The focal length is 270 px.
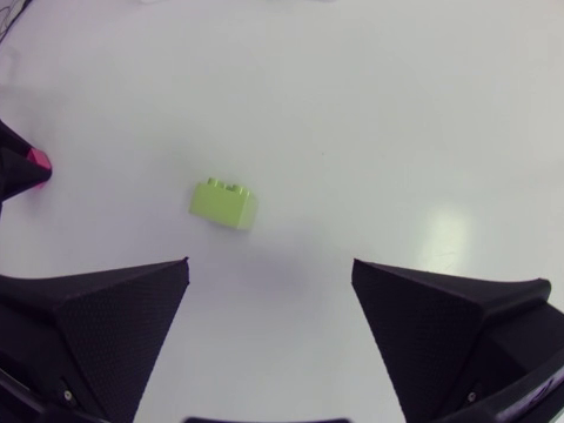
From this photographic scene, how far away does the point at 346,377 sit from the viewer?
0.157 metres

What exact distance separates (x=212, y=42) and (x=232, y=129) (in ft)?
0.296

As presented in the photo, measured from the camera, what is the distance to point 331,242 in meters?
0.167

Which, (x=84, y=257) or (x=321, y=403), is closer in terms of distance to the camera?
(x=321, y=403)

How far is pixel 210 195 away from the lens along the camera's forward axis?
0.145 meters

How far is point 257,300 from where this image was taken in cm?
16.9

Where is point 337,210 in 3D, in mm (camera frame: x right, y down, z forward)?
(36, 0, 168)

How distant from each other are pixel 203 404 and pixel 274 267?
0.133m

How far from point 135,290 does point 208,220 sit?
0.114 meters

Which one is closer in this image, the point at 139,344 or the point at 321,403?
the point at 139,344

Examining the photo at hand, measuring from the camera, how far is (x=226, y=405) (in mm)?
165

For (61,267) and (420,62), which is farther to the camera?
(61,267)

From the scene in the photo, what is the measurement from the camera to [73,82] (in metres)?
0.212

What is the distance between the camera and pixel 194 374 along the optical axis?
170 millimetres

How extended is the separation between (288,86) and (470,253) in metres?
0.179

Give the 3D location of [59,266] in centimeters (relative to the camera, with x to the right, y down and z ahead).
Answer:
(-22.0, 5.8, 19.3)

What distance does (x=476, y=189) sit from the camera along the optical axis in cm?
15.7

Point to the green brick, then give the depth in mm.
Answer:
(222, 202), 144 mm
